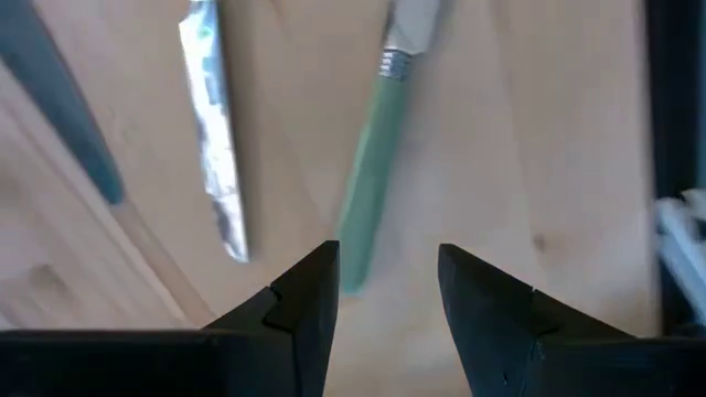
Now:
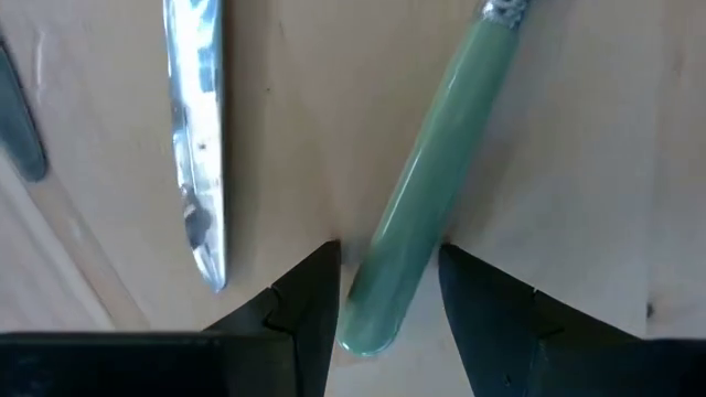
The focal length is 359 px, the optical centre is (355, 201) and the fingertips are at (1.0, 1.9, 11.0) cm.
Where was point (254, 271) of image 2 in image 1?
[267, 251]
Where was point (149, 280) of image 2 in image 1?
[197, 265]
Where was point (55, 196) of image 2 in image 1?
[130, 214]
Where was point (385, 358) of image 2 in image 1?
[367, 301]
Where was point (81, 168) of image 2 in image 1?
[144, 191]
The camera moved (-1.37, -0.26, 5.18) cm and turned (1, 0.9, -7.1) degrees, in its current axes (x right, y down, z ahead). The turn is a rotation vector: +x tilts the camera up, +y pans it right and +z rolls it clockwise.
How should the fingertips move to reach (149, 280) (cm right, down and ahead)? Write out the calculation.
Match in image 1: (197, 265)
Lens distortion: small
Without the rotation = (197, 265) rotated by (-1, -0.9, 7.1) degrees = (183, 251)
Parallax in x = 183 - 149 = 34 px
Pixels from centre = 183 - 355 = -172 px
Depth = (focal length * move right - pixels from centre * move ahead) / parallax = (359 * (-1.37) - (-172) * 5.18) / 34 = (-491.83 - (-890.96)) / 34 = 399.13 / 34 = 11.7 cm
Right of the camera = (x - centre x) * depth / focal length = (149 - 355) * 11.7 / 359 = -6.7 cm
Down from the camera = (y - centre y) * depth / focal length = (280 - 201) * 11.7 / 359 = 2.6 cm
From the fingertips = (right, down, depth) - fingertips = (-6.7, 2.6, 11.7) - (1.0, 1.9, 11.0) = (-7.7, 0.7, 0.7) cm
Is that point where the fingertips would close? no
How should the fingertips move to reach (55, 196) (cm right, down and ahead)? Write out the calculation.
Match in image 1: (130, 214)
Lens distortion: small
Without the rotation = (130, 214) rotated by (-1, -0.9, 7.1) degrees = (122, 192)
Parallax in x = 122 - 55 = 67 px
Pixels from centre = 122 - 355 = -233 px
Depth = (focal length * move right - pixels from centre * move ahead) / parallax = (359 * (-1.37) - (-233) * 5.18) / 67 = (-491.83 - (-1206.94)) / 67 = 715.11 / 67 = 10.7 cm
Right of the camera ≈ -9.1 cm
Down from the camera ≈ -0.1 cm
From the fingertips = (right, down, depth) - fingertips = (-9.1, -0.1, 10.7) - (1.0, 1.9, 11.0) = (-10.1, -2.0, -0.3) cm
Is that point where the fingertips would close? no
